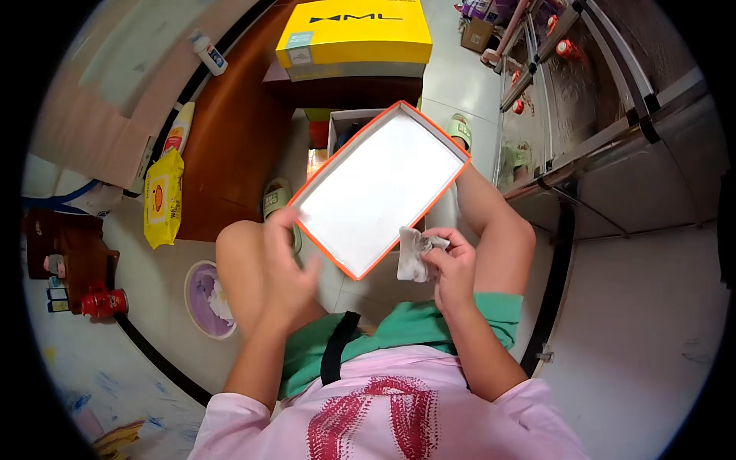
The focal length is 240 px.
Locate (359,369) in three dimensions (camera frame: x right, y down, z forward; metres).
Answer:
(-0.030, 0.205, 0.304)

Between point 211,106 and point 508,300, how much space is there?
2.383ft

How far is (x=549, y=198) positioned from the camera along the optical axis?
769mm

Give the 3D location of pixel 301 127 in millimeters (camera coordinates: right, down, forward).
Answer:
(-306, -404, 829)

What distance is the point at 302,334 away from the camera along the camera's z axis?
345 mm

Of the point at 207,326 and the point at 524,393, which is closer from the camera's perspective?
the point at 524,393

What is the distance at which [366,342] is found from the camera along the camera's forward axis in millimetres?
342

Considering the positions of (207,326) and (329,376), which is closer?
(329,376)

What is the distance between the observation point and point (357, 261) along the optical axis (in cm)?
37.2

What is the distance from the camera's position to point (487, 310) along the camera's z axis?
1.179 ft

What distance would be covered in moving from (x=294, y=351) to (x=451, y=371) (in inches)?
9.79

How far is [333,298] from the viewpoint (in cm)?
76.8

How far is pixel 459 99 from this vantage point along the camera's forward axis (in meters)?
0.879

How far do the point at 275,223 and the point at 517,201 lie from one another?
0.913 m

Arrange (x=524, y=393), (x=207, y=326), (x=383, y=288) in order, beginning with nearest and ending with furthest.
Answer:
(x=524, y=393), (x=207, y=326), (x=383, y=288)

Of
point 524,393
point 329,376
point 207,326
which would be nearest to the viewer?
point 524,393

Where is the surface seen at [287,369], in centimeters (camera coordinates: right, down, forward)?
(-14.3, 21.7, 30.0)

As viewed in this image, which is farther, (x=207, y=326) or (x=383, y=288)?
(x=383, y=288)

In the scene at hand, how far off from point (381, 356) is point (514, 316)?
0.273 m

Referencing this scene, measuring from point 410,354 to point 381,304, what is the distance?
436 mm

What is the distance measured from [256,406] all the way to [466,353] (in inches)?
11.76

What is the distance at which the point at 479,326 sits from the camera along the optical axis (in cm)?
26.8

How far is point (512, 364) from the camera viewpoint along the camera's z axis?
0.258 metres
